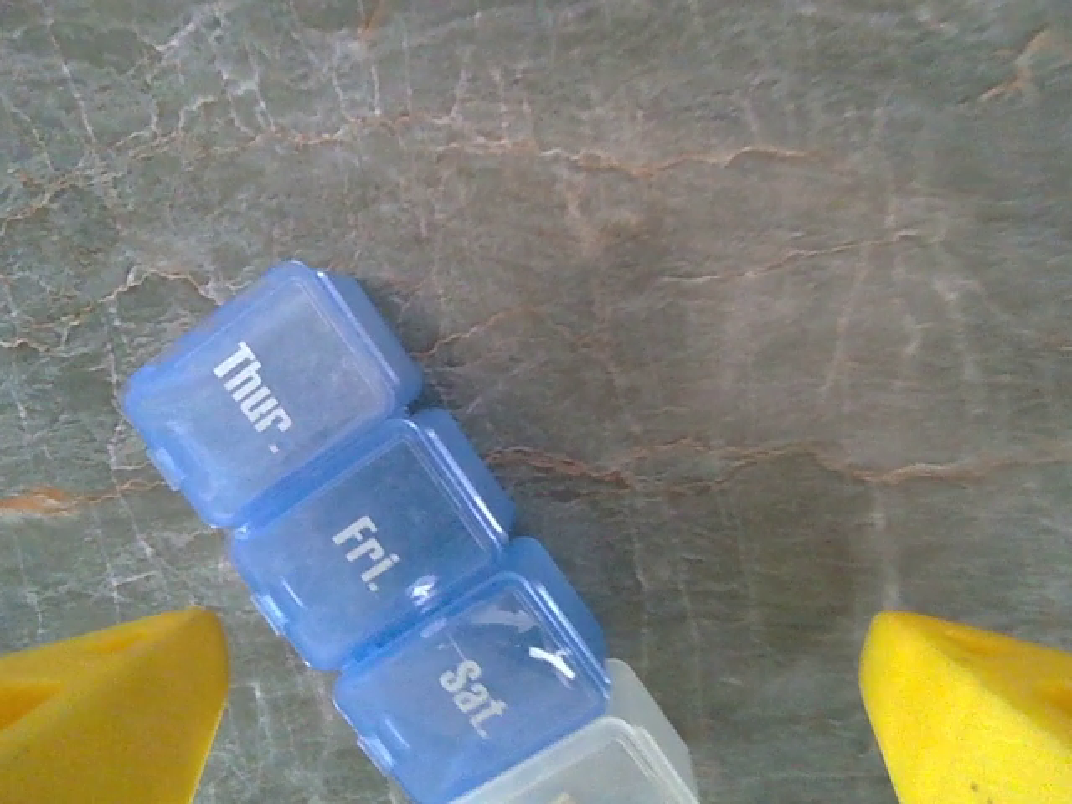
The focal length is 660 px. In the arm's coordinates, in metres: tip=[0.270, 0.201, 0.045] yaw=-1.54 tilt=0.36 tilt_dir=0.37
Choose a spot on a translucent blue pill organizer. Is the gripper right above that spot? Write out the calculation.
Translucent blue pill organizer: at (407, 520)
Going straight down, the gripper lands at: (552, 615)
Offset right in the picture ≈ -0.023 m
Offset up in the picture ≈ 0.015 m
Picture right, in the arm's axes = (cos(yaw), sin(yaw)) = (cos(-1.54), sin(-1.54)) = (0.031, -1.000)
Picture up, in the arm's axes = (-sin(yaw), cos(yaw)) = (1.000, 0.031)
Move = offset right × picture right + offset up × picture up = -0.023 × (0.031, -1.000) + 0.015 × (1.000, 0.031) = (0.014, 0.023) m
Goal = tip + move = (0.270, 0.201) + (0.014, 0.023) = (0.284, 0.224) m
Length of the move = √(0.014² + 0.023²) = 0.027 m
Lined up (within 0.02 m)? 0.027 ≥ 0.02, so no
